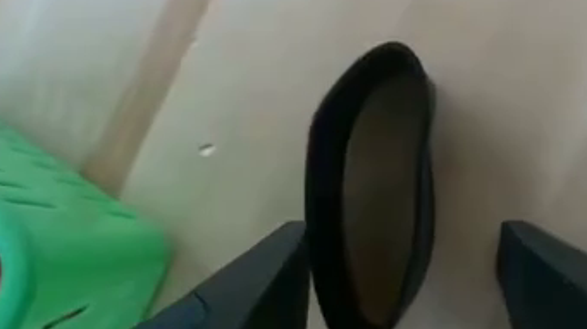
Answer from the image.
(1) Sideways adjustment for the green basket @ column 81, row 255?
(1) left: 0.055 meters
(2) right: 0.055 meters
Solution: (1) left: 0.055 meters
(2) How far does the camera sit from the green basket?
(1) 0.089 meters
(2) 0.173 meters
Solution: (1) 0.089 meters
